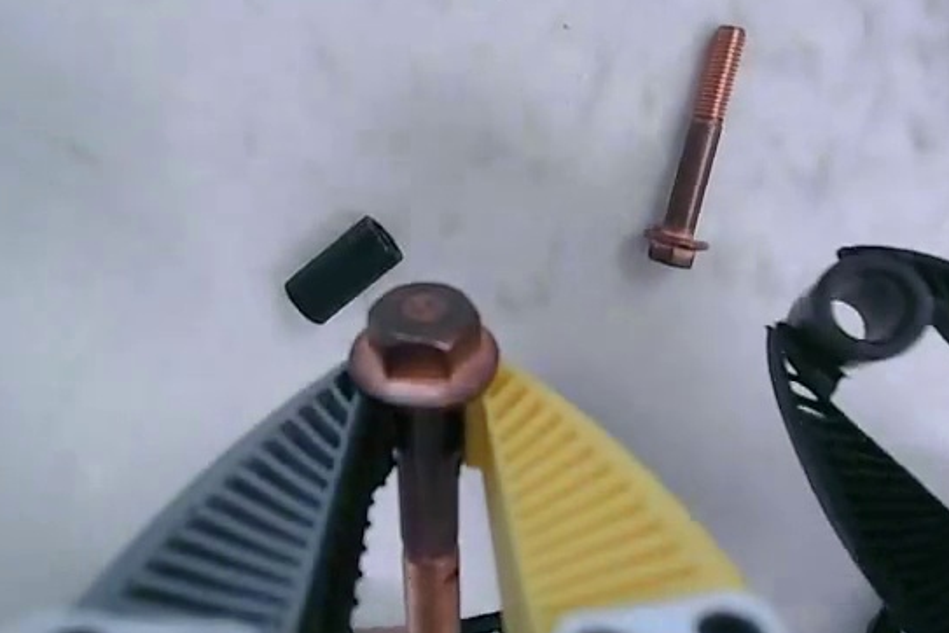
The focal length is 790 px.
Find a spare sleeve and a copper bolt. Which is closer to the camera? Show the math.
Spare sleeve: pixel (343, 268), depth: about 24.4 cm
Copper bolt: pixel (422, 345), depth: about 11.6 cm
Comparison: 11.6 < 24.4
Answer: copper bolt
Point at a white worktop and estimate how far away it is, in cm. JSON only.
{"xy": [172, 32], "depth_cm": 24.3}
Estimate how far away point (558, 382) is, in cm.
26.8
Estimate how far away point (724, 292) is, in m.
0.264
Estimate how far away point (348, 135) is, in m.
0.251
